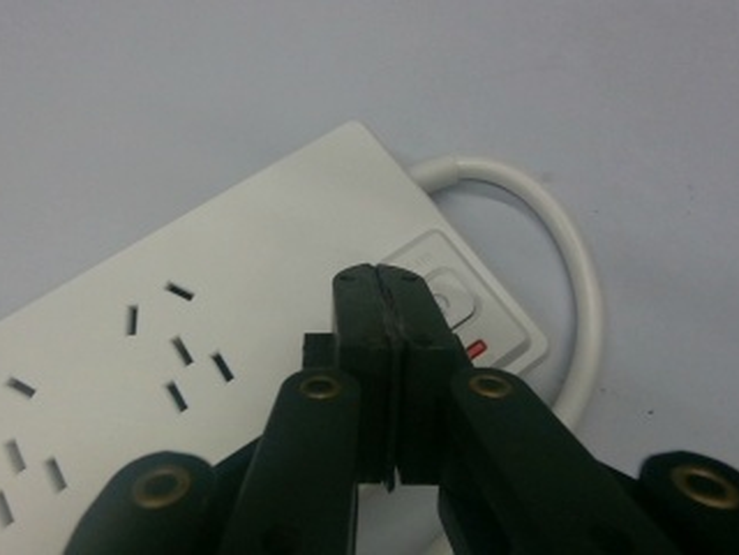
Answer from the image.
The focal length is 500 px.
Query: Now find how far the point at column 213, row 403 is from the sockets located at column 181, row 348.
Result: 1.6 centimeters
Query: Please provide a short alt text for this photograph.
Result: A dark gripper is positioned above a white power strip on a pale surface.
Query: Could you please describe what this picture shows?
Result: The picture shows a white power strip with slotted outlets, a switch, a small red mark and a thick white cord lying on a plain, light surface, with a dark gripper in the foreground.
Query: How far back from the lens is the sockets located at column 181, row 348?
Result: 12.1 centimeters
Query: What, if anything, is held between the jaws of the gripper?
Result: Nothing is visibly held between the jaws, which appear to be closed together.
